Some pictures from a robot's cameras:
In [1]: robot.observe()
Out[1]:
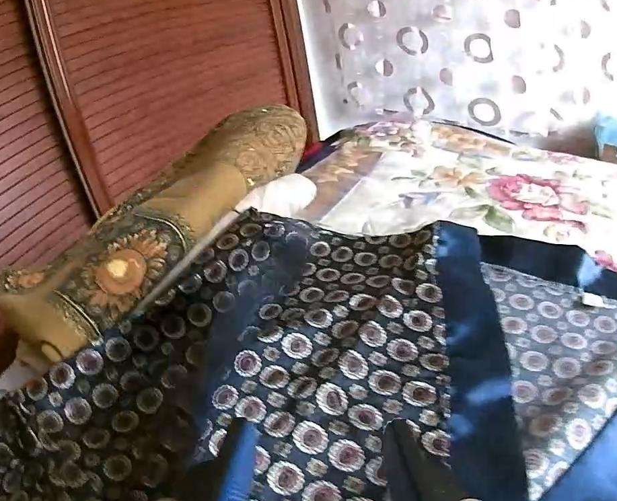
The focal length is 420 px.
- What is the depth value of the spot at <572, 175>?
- Roughly 38.5 in.
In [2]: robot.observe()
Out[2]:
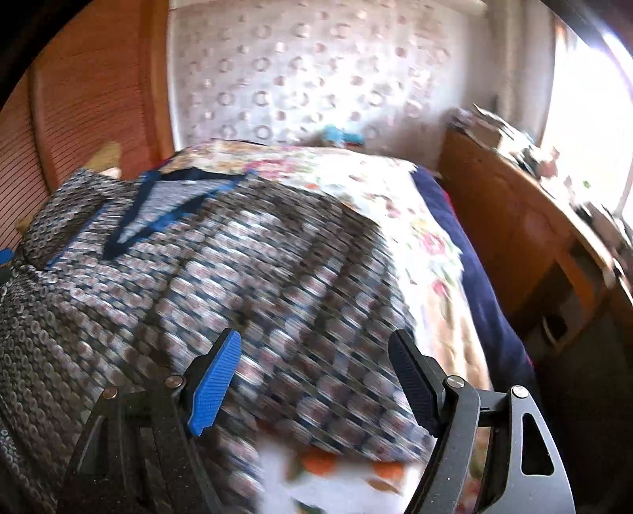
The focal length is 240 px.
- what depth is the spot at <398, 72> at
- 53.8 in.
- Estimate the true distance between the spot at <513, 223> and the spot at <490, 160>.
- Close to 18.7 in.
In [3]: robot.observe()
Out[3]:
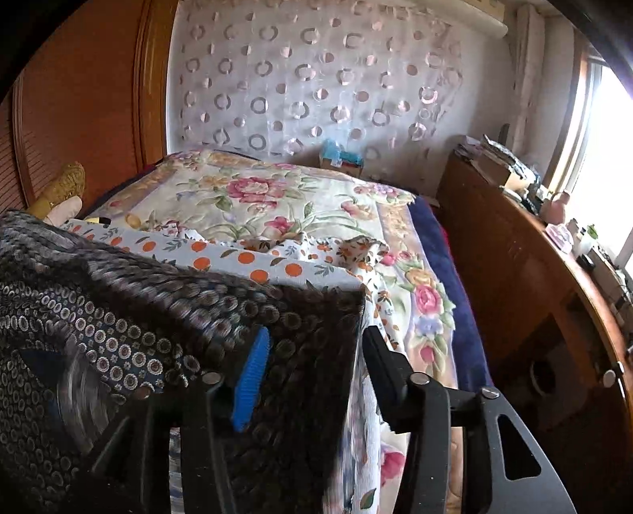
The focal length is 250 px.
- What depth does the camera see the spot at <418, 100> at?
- About 59.7 in.
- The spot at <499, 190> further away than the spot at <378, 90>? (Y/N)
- N
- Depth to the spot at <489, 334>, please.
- It's about 40.9 in away.
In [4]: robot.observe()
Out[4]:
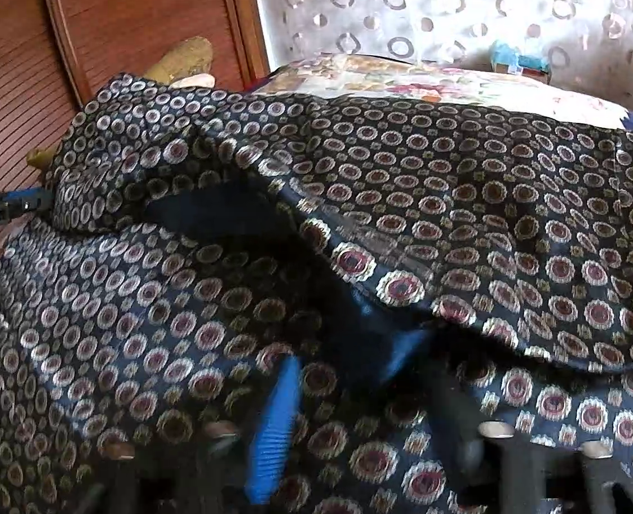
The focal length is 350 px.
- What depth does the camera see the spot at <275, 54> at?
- Maybe 84.5 in.
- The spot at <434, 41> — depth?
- Roughly 67.2 in.
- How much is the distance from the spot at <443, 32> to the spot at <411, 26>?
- Approximately 7.4 in.
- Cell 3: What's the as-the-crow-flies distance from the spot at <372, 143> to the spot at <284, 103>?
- Roughly 29.9 in.
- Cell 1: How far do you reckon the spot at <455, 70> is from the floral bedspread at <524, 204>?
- I'd say 46.7 in.
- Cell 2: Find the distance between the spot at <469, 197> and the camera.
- I'd say 54.4 in.
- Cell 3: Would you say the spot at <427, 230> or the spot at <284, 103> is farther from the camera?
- the spot at <284, 103>
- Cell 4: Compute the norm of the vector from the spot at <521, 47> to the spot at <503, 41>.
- It's about 4.3 in.
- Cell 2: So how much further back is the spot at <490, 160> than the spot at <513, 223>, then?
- Around 6.7 in deeper.
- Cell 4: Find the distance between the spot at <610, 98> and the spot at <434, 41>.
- Close to 44.4 in.
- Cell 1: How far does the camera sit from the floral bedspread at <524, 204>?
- It's roughly 33.4 in from the lens.
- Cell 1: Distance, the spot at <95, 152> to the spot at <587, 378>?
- roughly 33.5 in
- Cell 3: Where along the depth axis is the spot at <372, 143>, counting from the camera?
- Estimated at 71.3 in.
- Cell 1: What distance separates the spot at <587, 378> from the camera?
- About 5.6 in.
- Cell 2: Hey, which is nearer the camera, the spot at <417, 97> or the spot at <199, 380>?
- The spot at <199, 380> is the nearer one.
